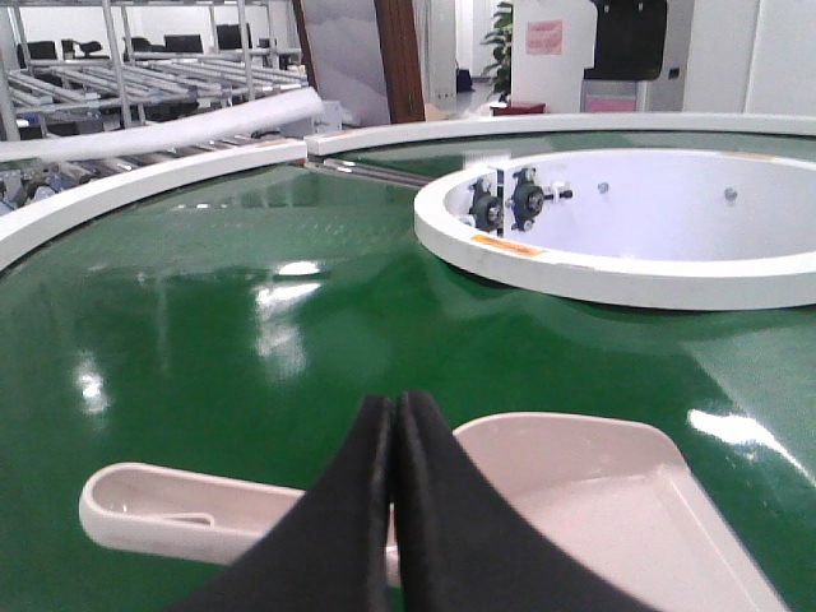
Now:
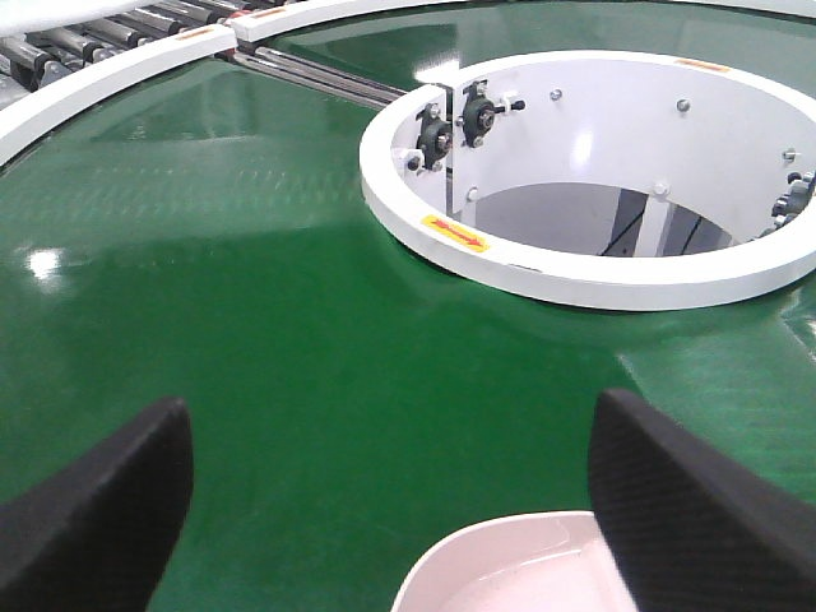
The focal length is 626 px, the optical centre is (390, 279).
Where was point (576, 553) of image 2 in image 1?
[639, 480]
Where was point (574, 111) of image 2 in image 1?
[620, 204]
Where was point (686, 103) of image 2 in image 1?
[733, 191]
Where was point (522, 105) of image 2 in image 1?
[570, 194]
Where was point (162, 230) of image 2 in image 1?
[226, 258]
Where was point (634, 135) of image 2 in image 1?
[683, 225]
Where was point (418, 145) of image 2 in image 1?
[470, 213]
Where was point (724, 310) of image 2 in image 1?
[786, 312]
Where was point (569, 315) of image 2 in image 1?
[623, 314]
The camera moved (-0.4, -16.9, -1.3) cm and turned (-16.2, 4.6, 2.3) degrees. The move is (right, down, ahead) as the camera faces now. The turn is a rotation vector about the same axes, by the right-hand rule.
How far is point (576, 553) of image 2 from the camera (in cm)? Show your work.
Match in image 1: (639, 480)
Lens distortion: small
Without the rotation = (639, 480) rotated by (16.2, -4.6, -2.3) degrees = (576, 285)
Shift in y = 285 - 553 = -268 px
Pixels from centre = 285 - 279 = 6 px
Depth = (focal length * move down - pixels from centre * move ahead) / shift = (626 * (-16.9) - 6 * (-1.3)) / (-268) = (-10579.4 - (-7.8)) / (-268) = -10571.6 / (-268) = 39.4 cm
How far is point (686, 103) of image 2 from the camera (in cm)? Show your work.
Match in image 1: (733, 191)
Lens distortion: small
Without the rotation = (733, 191) rotated by (16.2, -4.6, -2.3) degrees = (689, -8)
Shift in y = -8 - 103 = -111 px
Pixels from centre = -8 - 279 = -287 px
Depth = (focal length * move down - pixels from centre * move ahead) / shift = (626 * (-16.9) - (-287) * (-1.3)) / (-111) = (-10579.4 - 373.1) / (-111) = -10952.5 / (-111) = 98.7 cm
